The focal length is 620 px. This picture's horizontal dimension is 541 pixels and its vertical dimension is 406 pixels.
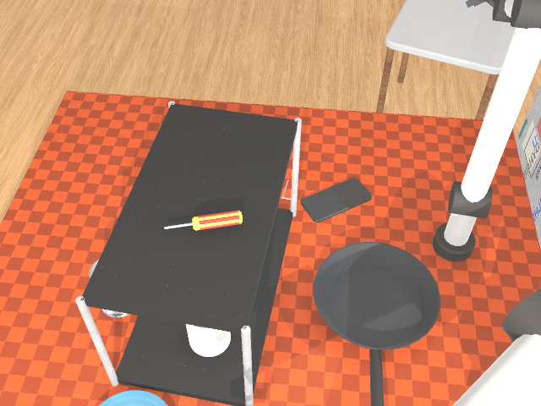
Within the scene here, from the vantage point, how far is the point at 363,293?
3.979 ft

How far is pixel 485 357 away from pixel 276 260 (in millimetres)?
434

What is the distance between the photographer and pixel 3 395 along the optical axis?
1077 mm

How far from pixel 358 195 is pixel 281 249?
235 millimetres

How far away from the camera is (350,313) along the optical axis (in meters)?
1.184

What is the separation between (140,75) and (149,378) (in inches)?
79.66

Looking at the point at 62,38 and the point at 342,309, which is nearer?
the point at 342,309

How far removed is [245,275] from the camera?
917 mm

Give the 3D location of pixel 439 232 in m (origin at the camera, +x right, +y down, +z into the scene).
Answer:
(0.351, 0.060, 1.276)

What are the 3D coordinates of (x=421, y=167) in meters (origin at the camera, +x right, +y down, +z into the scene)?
(0.354, -0.084, 1.447)

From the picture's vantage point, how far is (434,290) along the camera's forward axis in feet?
3.860

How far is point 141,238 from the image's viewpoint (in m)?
0.961

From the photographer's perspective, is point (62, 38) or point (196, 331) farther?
point (62, 38)

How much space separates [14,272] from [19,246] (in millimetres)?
67

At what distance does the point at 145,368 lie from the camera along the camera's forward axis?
1.096 m

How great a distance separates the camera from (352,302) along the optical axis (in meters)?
1.200

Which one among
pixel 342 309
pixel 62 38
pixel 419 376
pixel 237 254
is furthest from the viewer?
pixel 62 38
